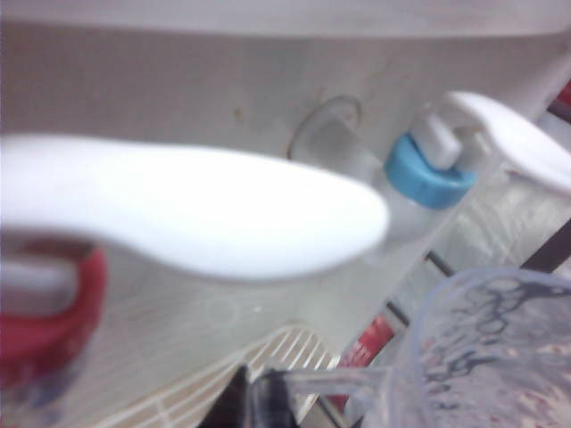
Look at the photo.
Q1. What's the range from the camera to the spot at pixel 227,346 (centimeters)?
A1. 24.3

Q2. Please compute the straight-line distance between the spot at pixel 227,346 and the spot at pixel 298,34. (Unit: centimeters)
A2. 18.8

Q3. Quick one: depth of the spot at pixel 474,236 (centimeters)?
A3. 46.2

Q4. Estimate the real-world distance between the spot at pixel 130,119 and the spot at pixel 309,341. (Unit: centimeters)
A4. 22.1

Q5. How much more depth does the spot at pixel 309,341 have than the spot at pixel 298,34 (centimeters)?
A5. 17.1

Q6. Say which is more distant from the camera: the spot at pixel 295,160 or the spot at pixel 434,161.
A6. spot at pixel 295,160

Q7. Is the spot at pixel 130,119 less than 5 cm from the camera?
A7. No.

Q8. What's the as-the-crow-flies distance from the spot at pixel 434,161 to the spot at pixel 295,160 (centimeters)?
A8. 5.5

